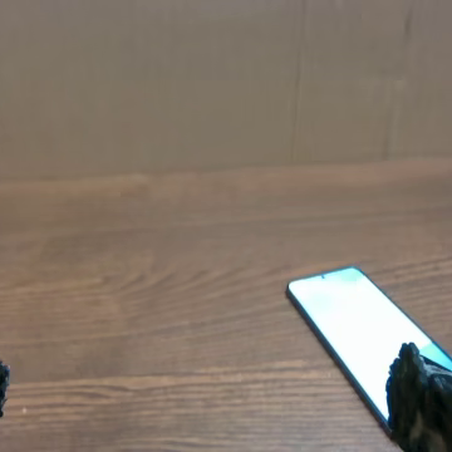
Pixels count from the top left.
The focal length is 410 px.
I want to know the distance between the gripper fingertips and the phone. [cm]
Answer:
26.2 centimeters
